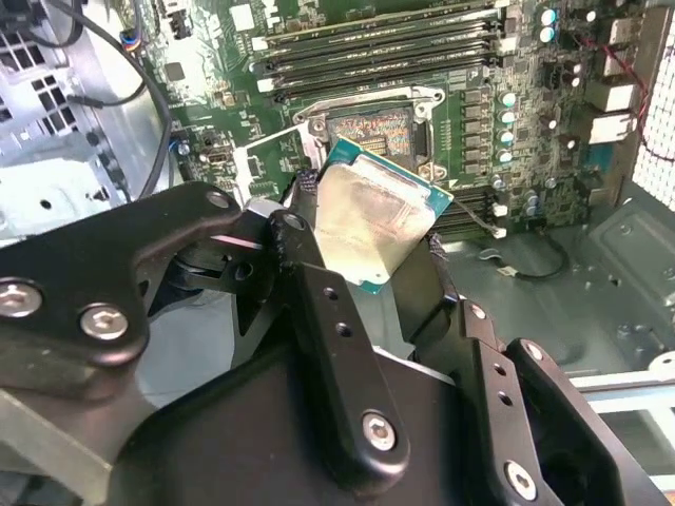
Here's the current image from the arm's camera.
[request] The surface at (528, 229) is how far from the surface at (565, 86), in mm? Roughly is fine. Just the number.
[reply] 110
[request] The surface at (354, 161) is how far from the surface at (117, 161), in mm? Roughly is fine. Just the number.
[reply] 259
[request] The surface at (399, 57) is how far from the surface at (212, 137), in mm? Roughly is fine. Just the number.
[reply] 138
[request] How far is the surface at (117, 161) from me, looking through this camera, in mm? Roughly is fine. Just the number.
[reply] 322
